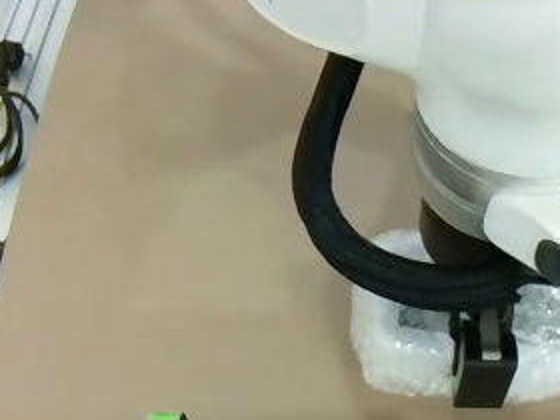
Estimate the camera's range to pixel (527, 367). Use a full sentence. The image puts pixel (527, 367) at a depth of 40.3 cm.
What is the depth value of pixel (45, 149)? Use a full sentence. Pixel (45, 149) has a depth from the camera of 60.7 cm.
I'd like the distance from the camera to pixel (169, 281). Use a full sentence. From the viewpoint of this photo, pixel (169, 281) is 52.8 cm away.
Verify: pixel (231, 367) has smaller depth from the camera than pixel (461, 129). (yes/no) no
Pixel (115, 369) from pixel (195, 167), distance? Use a full sentence. Taking depth into account, pixel (115, 369) and pixel (195, 167) are 17.3 cm apart.
